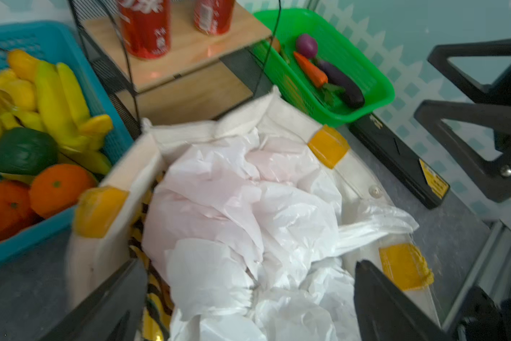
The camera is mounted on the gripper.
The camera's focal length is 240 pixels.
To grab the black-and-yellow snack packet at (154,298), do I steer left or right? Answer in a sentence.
To bring the tool in line with the black-and-yellow snack packet at (154,298), nudge it left.
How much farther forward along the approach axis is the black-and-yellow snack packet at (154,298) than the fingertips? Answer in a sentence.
Counting only the direction the gripper points, the black-and-yellow snack packet at (154,298) is ahead of the jaw tips by 6.3 cm.
